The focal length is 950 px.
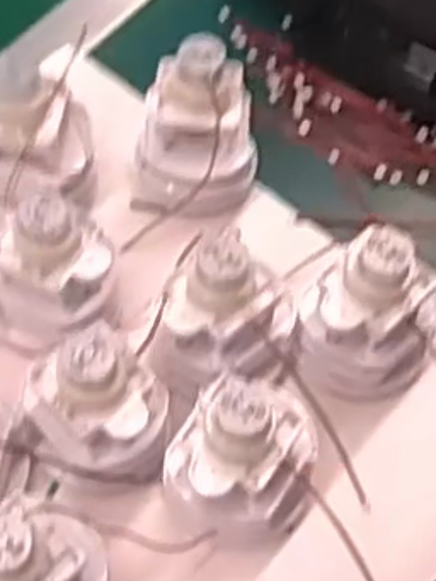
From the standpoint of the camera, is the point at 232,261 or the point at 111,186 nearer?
the point at 232,261

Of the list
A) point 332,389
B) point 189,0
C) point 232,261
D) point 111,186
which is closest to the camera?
point 232,261

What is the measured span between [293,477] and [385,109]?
0.260 metres

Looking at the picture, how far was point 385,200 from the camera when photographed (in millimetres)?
574

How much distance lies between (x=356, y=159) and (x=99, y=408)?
0.815ft

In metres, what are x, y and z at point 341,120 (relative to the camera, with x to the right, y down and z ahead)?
(0.072, -0.098, 0.595)

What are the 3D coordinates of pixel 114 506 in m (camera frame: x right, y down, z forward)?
(-0.050, 0.105, 0.455)

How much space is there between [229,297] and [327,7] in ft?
0.799

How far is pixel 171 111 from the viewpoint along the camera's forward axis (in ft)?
1.707

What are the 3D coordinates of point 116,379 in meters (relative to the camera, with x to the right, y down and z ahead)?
(-0.045, 0.039, 0.417)

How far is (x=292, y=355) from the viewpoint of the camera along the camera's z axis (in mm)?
493

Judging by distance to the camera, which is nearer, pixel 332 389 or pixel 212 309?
pixel 212 309

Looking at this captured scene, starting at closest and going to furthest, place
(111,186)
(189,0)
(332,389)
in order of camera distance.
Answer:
(332,389)
(111,186)
(189,0)

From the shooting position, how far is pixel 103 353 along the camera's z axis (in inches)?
16.16

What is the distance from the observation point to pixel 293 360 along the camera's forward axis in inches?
19.33

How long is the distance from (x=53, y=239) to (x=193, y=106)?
11.1cm

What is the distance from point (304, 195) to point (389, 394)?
14.0cm

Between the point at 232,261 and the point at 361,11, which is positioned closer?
the point at 232,261

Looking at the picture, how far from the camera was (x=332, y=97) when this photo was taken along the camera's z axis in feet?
1.968

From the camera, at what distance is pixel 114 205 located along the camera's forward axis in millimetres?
561

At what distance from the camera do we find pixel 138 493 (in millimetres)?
458

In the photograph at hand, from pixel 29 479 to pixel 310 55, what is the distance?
0.320m

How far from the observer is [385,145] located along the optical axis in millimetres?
589
